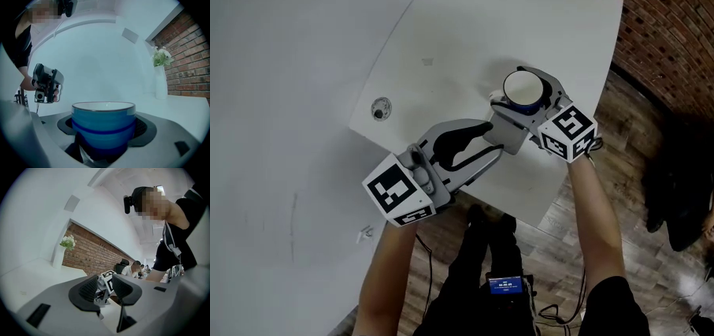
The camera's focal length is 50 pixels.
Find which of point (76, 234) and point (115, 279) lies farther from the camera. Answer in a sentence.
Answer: It would be point (76, 234).
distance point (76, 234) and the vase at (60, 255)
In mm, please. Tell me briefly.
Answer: Around 466 millimeters.
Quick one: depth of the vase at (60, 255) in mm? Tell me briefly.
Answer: Maybe 401 millimeters.
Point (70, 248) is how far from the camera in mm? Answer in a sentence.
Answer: That's 456 millimeters.
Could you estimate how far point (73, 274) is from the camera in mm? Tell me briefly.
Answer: Approximately 427 millimeters.
